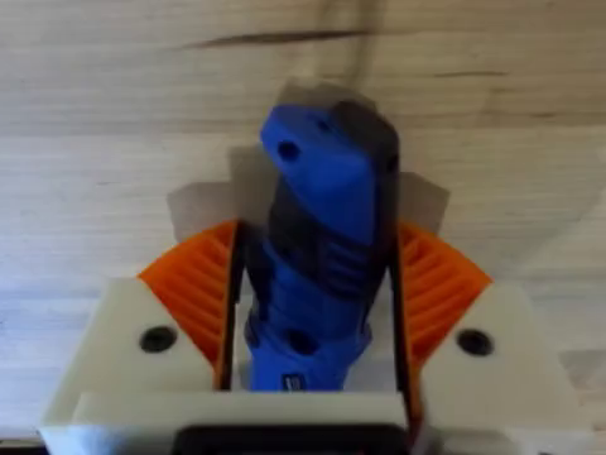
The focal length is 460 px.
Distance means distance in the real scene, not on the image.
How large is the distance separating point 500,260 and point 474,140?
0.068 metres

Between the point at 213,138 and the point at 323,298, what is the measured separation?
77 mm

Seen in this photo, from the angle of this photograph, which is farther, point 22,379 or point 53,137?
point 22,379

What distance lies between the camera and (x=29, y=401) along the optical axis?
28.3 cm

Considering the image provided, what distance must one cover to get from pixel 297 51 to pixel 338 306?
99mm

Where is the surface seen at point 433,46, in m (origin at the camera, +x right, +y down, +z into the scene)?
(0.045, -0.063, 0.158)

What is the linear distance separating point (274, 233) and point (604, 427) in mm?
277

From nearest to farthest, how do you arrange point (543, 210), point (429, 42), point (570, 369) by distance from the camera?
point (429, 42), point (543, 210), point (570, 369)

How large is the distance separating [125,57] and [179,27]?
0.023 meters

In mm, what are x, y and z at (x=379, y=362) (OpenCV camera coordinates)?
(43, 76, 262)

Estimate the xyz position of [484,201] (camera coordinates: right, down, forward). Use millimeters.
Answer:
(78, -11, 197)

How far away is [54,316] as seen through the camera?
0.782ft

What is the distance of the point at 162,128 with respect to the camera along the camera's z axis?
0.176m

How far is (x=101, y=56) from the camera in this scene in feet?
0.524

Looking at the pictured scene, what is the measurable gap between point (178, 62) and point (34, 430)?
271mm

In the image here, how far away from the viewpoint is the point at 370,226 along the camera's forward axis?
17.5cm

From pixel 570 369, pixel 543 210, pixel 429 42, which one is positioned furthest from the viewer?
pixel 570 369

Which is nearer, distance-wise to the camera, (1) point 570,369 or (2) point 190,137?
(2) point 190,137

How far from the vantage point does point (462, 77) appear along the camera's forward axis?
0.540ft

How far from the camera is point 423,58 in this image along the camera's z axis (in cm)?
16.1

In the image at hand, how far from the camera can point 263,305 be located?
19.5 cm

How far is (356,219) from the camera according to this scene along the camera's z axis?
0.568 ft
